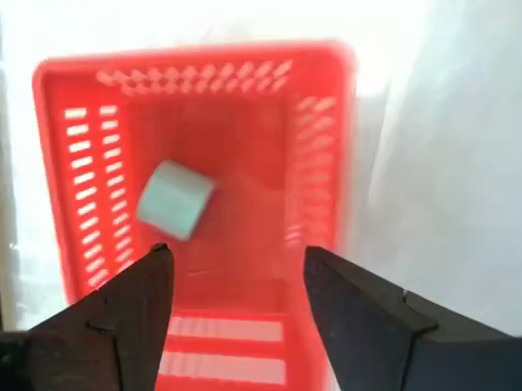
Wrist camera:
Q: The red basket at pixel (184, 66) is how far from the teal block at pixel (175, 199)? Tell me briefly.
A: The distance is about 2.7 inches.
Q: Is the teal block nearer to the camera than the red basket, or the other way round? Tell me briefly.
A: The red basket, I think.
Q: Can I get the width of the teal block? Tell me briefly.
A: 1.2 inches
